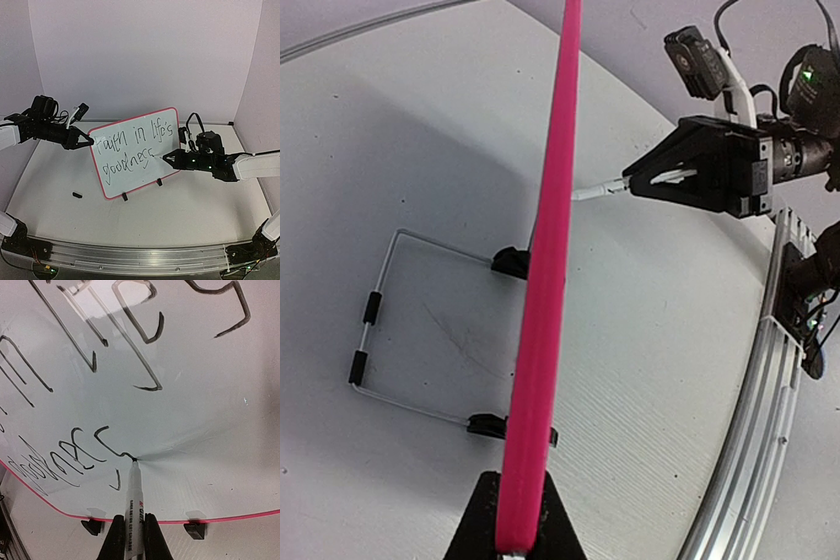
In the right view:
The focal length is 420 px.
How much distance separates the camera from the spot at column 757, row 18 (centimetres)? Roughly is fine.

56 cm

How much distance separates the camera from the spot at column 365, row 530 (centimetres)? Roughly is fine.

24 cm

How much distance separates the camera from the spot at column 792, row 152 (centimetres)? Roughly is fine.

31 cm

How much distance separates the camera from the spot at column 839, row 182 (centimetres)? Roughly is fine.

33 cm

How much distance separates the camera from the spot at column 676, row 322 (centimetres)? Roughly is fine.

48 cm

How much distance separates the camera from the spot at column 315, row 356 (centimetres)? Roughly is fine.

29 cm

